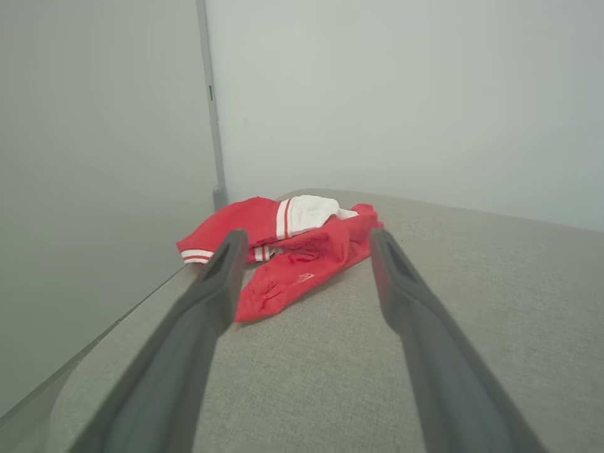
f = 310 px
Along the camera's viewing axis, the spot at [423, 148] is 65.8 centimeters out.
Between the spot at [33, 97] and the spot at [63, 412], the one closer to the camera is the spot at [63, 412].
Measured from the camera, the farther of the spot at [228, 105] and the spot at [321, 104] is the spot at [228, 105].
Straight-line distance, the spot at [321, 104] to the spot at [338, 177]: 18.4 centimeters.
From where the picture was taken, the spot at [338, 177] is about 78.0 centimeters away.
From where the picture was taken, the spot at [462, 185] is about 65.2 centimeters away.
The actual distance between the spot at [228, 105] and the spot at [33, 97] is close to 43.4 centimeters.
